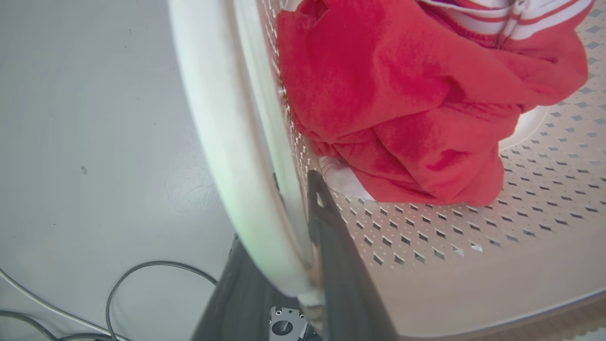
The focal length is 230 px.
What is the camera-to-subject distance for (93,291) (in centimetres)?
42.3

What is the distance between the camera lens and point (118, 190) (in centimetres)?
37.7

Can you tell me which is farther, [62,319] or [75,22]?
[62,319]

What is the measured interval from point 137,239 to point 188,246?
9.0cm

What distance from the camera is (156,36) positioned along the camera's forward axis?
1.069 ft

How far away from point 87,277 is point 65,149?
0.243 metres

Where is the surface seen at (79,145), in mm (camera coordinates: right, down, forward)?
(-360, -28, 362)

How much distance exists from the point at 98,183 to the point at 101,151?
0.184ft

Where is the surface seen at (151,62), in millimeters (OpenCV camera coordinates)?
(-221, -147, 333)

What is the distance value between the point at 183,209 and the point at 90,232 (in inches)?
7.13

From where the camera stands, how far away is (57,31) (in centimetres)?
32.2

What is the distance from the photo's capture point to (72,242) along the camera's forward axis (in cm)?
39.6

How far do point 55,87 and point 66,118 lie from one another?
0.162 feet

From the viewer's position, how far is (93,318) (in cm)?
43.9

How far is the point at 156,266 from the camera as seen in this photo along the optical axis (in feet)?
1.350

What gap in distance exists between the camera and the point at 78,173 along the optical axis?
1.221ft

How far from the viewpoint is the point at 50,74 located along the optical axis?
13.27 inches

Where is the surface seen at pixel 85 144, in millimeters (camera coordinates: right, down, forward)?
(-349, -30, 362)

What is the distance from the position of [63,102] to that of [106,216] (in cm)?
19.5

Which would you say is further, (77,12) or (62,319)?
(62,319)
